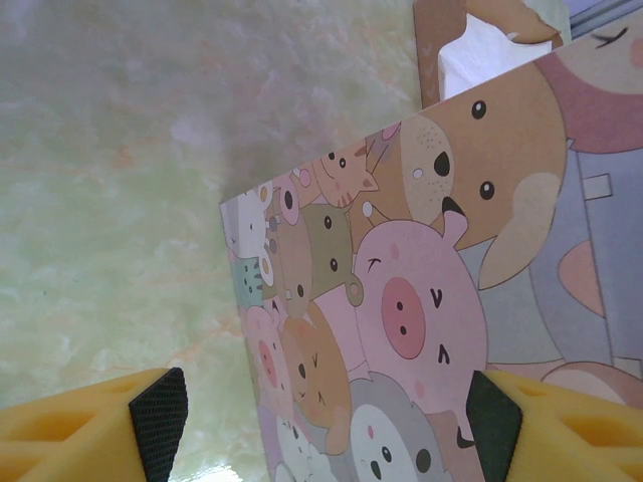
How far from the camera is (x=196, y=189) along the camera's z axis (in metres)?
0.253

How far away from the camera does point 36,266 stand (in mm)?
201

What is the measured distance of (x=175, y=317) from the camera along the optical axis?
0.239 metres

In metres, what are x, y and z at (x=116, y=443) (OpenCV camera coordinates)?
(-0.034, 0.034, 0.065)

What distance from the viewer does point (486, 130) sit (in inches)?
4.24

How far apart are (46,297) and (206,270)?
3.37 inches

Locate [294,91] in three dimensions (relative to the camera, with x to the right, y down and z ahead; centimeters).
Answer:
(-2.1, -11.5, 30.5)

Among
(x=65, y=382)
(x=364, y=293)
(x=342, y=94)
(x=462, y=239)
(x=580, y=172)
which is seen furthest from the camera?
(x=342, y=94)

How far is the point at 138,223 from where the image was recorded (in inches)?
9.11

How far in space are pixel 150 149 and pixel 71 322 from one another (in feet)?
0.354

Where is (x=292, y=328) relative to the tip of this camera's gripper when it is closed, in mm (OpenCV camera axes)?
(-16, 16, 111)

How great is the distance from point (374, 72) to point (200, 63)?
165 millimetres

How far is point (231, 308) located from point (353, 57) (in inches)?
9.40

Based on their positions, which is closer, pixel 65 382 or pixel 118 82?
pixel 65 382

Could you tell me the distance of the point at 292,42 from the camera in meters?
0.309

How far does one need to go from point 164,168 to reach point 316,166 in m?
0.120

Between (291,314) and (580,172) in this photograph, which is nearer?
(580,172)

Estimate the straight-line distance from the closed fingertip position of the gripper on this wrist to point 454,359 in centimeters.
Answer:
5.0

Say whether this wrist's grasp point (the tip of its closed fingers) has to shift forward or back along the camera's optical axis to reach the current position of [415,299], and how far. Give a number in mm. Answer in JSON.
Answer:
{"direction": "forward", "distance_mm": 39}

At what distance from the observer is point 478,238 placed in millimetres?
112

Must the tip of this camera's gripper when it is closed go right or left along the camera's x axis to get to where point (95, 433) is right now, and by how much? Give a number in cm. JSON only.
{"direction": "left", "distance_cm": 3.6}

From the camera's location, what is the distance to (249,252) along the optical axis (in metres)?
0.235

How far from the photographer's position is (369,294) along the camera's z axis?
15.3cm

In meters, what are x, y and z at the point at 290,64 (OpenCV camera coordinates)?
(-0.024, -0.137, 0.305)

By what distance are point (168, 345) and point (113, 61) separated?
17.2 cm

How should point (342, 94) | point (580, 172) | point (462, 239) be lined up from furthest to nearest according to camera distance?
1. point (342, 94)
2. point (462, 239)
3. point (580, 172)

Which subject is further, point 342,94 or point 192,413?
point 342,94
